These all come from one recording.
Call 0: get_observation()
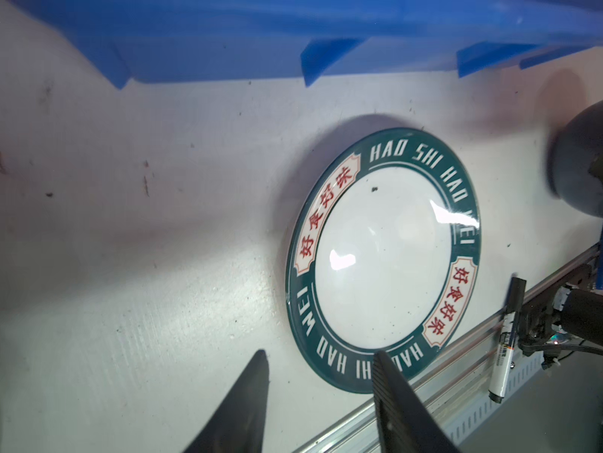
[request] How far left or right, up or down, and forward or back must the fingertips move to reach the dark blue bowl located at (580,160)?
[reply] right by 30.5 cm, then up by 1.6 cm, then forward by 22.8 cm
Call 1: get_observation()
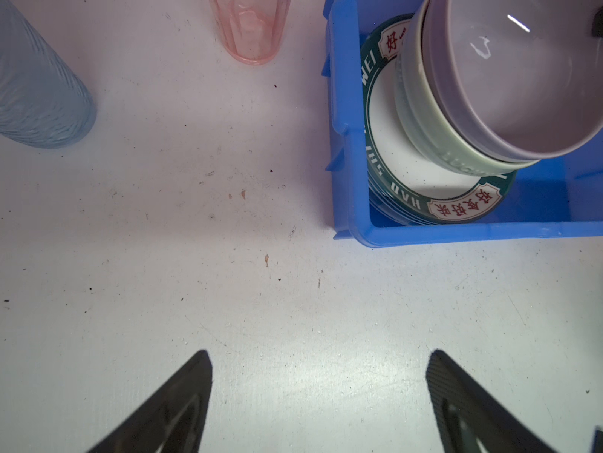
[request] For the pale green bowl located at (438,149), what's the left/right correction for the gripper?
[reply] right by 9.2 cm
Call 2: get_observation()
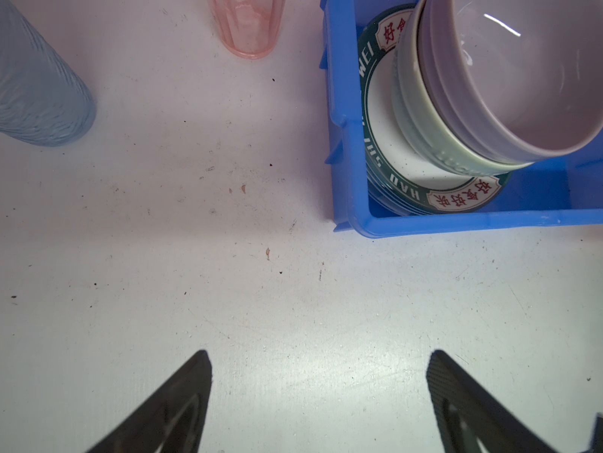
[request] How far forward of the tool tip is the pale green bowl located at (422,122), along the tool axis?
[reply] about 14.0 cm
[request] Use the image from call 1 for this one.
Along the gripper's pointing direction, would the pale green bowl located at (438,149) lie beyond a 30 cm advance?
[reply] no
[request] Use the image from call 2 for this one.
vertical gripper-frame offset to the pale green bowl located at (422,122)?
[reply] up by 6.4 cm
